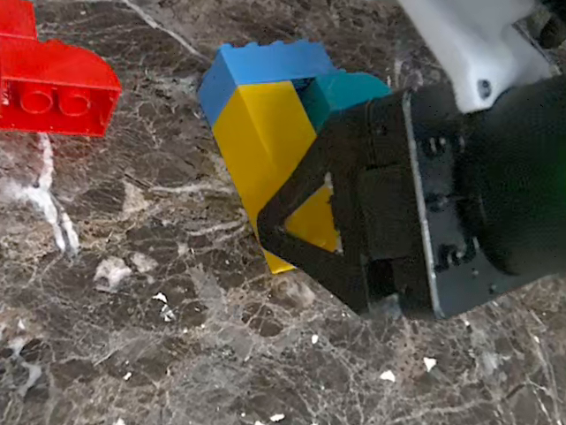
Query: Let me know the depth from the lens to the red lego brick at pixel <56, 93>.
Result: Its depth is about 244 millimetres.
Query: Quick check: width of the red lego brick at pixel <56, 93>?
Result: I'd say 47 millimetres.
